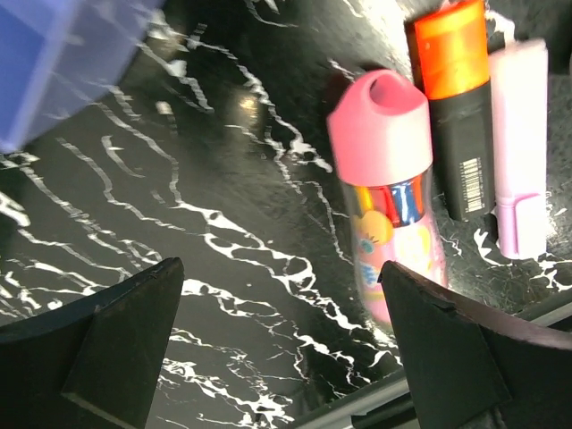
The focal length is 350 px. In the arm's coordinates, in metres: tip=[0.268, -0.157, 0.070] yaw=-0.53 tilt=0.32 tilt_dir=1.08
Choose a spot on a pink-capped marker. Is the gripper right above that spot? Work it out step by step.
Pink-capped marker: pixel (519, 67)
Spot straight below the gripper: (285, 198)
Error right in the image ~ 0.100 m
Error up in the image ~ 0.073 m
Image right, in the arm's axes = (cos(yaw), sin(yaw)) = (cos(-0.53), sin(-0.53)) = (0.863, -0.506)
Image up, in the arm's axes = (-sin(yaw), cos(yaw)) = (0.506, 0.863)
Move = error right * image right + error up * image up = 0.100 * (0.863, -0.506) + 0.073 * (0.506, 0.863) = (0.123, 0.012) m
Goal = tip + move = (0.268, -0.157) + (0.123, 0.012) = (0.391, -0.145) m
Length of the move = sqrt(0.123**2 + 0.012**2) = 0.124 m
Lined up (within 0.02 m)? 0.124 >= 0.02, so no
